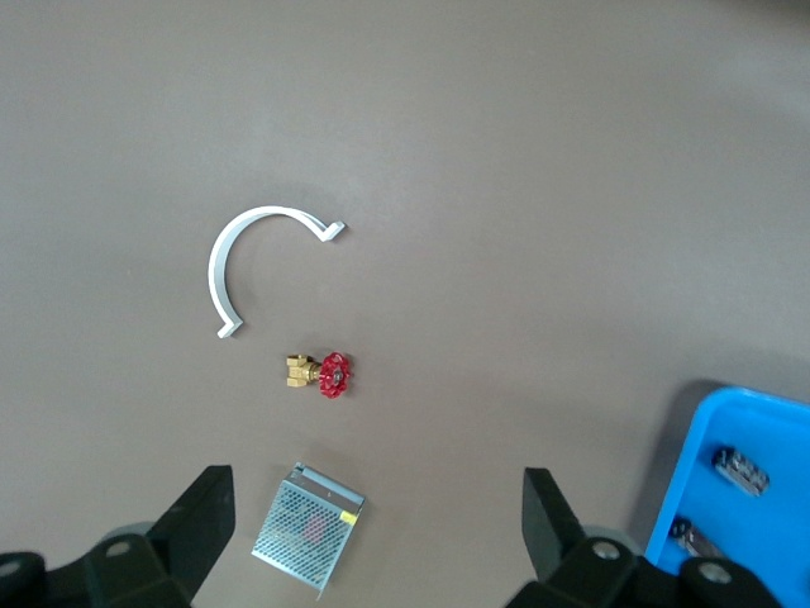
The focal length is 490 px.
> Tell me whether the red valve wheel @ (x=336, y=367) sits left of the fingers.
yes
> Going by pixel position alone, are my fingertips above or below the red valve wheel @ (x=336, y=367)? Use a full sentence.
In the photo, the fingertips are below the red valve wheel @ (x=336, y=367).
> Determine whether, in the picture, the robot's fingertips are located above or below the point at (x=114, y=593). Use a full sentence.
In the picture, the robot's fingertips are above the point at (x=114, y=593).
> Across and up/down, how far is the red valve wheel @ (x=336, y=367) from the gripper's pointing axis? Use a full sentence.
The alignment correction needed for the red valve wheel @ (x=336, y=367) in the end effector's frame is 7.2 cm to the left and 3.7 cm down.
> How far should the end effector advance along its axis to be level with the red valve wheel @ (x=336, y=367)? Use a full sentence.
The approach-axis offset between the TCP and the red valve wheel @ (x=336, y=367) is 38.4 cm.
